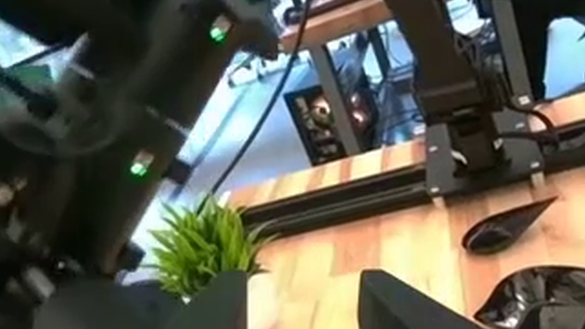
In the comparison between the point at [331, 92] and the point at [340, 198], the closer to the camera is the point at [340, 198].
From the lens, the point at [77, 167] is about 21 centimeters away.
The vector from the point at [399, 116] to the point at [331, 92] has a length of 87 centimeters.
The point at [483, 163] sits 69 centimeters from the camera.
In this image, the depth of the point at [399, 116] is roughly 288 centimeters.
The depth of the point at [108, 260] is 23 centimeters.
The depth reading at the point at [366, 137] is 245 centimeters.
